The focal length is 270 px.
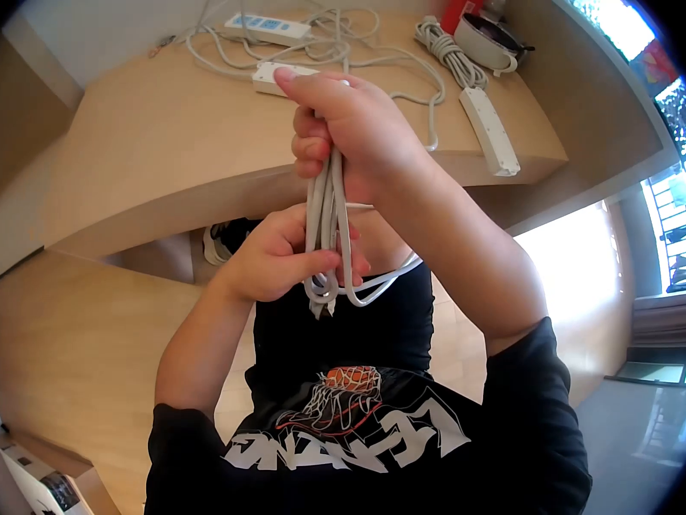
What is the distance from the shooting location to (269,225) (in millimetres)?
222

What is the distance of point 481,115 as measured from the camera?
1.187 feet

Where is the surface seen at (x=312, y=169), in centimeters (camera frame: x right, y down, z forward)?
(-2.0, -6.1, 17.7)

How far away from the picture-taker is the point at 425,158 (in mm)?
162

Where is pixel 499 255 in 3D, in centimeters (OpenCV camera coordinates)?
(12.8, -0.4, 18.9)

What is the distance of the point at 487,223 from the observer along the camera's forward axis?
0.19 m

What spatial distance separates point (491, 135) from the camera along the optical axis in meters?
0.36

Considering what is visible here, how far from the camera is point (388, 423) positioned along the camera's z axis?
0.23 metres

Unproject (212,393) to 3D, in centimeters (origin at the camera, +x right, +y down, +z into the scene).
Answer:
(-16.1, 16.8, 26.7)

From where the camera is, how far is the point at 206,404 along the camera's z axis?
0.844 ft

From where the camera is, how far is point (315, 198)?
20.5 cm

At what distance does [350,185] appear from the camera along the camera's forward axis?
190 mm

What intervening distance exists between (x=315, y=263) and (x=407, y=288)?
248mm
